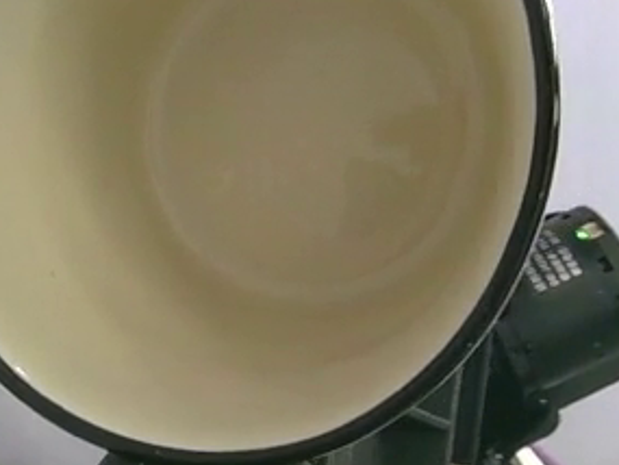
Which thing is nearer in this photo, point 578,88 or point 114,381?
point 114,381

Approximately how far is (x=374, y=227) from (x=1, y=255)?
0.06m

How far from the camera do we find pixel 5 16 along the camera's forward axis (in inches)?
5.05

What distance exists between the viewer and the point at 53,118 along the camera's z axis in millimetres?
140

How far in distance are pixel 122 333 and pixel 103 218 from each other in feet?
0.07

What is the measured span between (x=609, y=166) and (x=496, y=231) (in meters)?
0.63

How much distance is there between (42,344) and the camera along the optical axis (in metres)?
0.12

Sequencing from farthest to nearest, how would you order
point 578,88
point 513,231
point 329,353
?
point 578,88
point 329,353
point 513,231

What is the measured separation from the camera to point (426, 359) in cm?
11.2

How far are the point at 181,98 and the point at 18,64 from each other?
29mm

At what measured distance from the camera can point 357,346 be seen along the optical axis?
5.09 inches

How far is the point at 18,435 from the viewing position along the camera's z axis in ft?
2.42

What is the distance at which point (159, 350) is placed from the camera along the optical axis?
13.5 centimetres

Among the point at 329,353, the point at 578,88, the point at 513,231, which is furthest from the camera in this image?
the point at 578,88

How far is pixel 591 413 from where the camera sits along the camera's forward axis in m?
0.77

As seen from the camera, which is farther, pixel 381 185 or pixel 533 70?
pixel 381 185

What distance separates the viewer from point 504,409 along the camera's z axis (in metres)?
0.33

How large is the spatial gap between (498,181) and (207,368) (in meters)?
0.05

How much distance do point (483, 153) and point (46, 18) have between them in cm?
6.9

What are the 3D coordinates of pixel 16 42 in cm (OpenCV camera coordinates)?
(-4.5, -2.9, 13.1)

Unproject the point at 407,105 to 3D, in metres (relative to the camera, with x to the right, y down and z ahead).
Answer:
(0.015, -0.020, 0.141)

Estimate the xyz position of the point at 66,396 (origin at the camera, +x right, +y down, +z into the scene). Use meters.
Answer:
(-0.034, 0.023, 0.115)

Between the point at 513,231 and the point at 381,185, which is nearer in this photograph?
the point at 513,231
